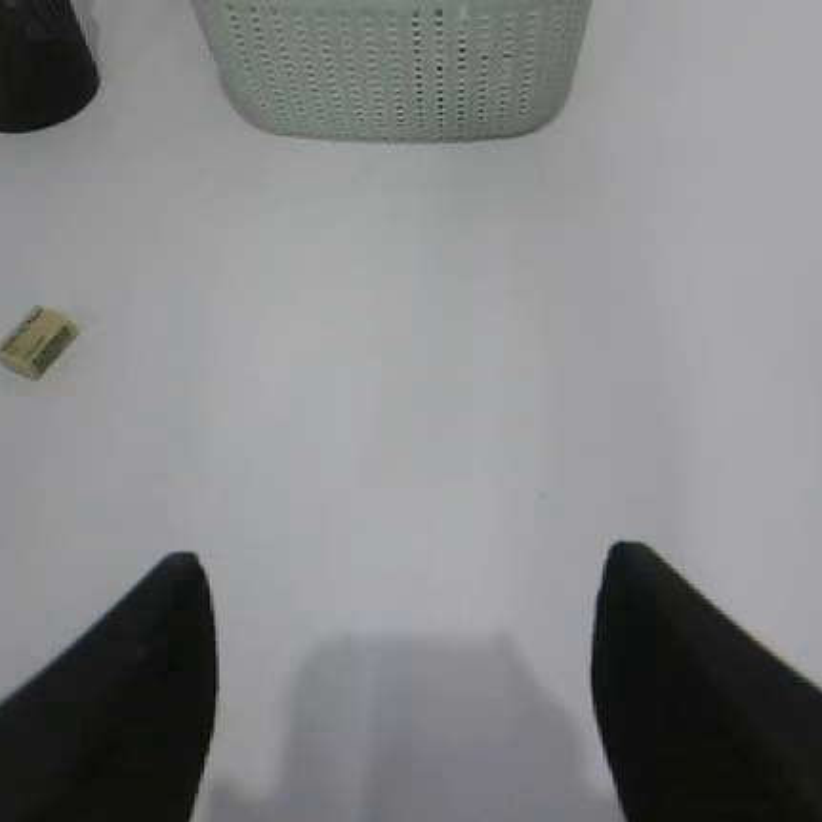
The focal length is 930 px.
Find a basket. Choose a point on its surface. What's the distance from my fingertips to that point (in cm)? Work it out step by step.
Where the fingertips would meet: pixel (407, 618), depth ≈ 12.1 cm
Basket: pixel (409, 71), depth ≈ 45.5 cm
Forward = object depth - fingertip depth = 45.5 - 12.1 = 33.4 cm
Right of the fingertips ≈ -0.2 cm
Down from the fingertips ≈ -19.5 cm
Distance = sqrt(forward^2 + right^2 + down^2) = sqrt(33.4^2 + (-0.2)^2 + (-19.5)^2) = 38.7 cm
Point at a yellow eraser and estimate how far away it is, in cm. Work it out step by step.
Location: (44, 332)
Edge pixels: (12, 369), (60, 315)
Size in pixels = sqrt((60 - 12)^2 + (369 - 315)^2) = 72 px
Actual size ≈ 3.2 cm
Depth = focal length * actual size / size in pixels = 930 * 3.2 / 72 = 41.3 cm
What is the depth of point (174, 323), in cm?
43.6
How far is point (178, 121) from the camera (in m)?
0.521
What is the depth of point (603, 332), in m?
0.414
